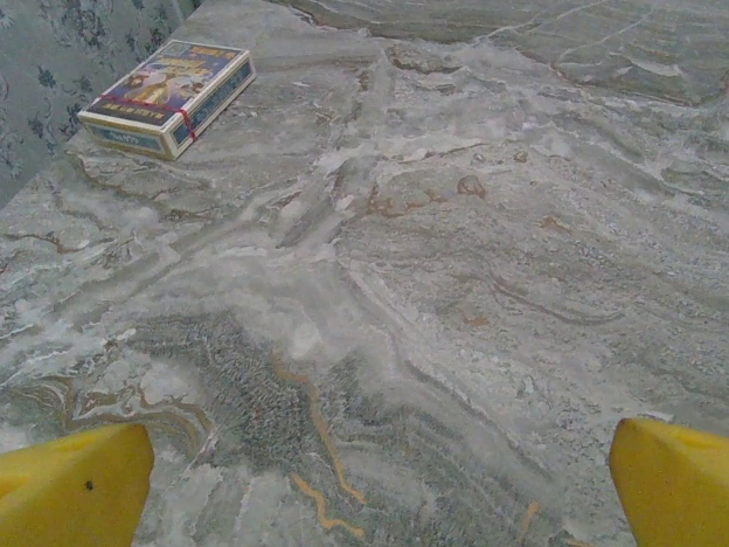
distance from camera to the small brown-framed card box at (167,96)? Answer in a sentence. The distance between the lens and the small brown-framed card box at (167,96) is 0.261 meters.
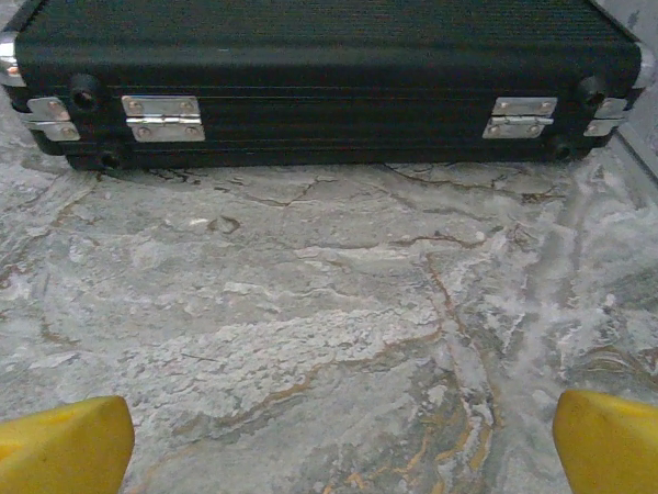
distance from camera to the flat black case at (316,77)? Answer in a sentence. The distance between the lens and the flat black case at (316,77) is 0.187 meters.
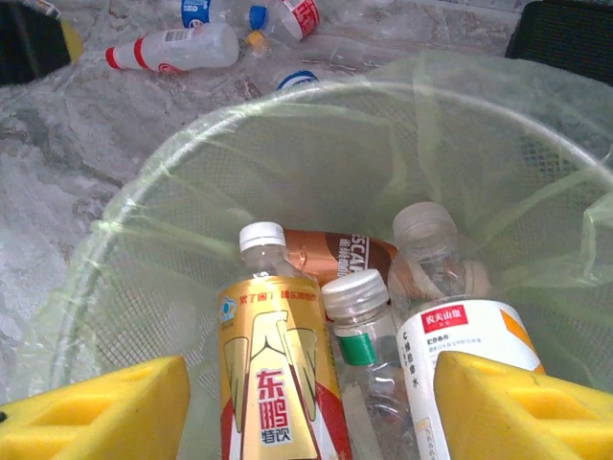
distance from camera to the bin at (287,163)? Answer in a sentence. The distance between the lens and the bin at (287,163) is 0.217 meters.
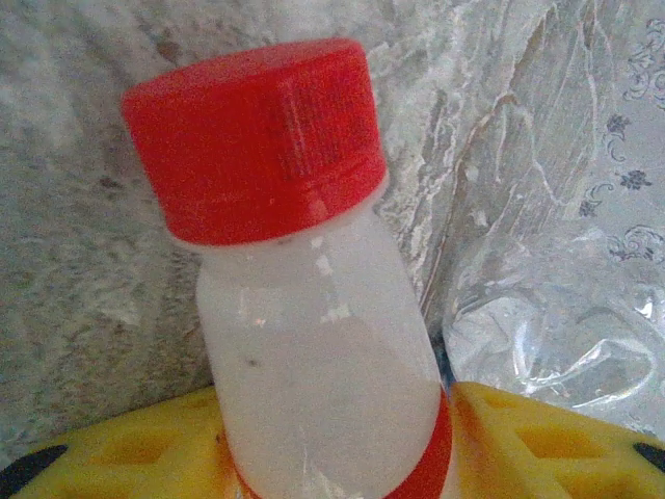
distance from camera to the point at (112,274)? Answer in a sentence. The distance between the lens and the point at (112,274) is 0.063 meters.
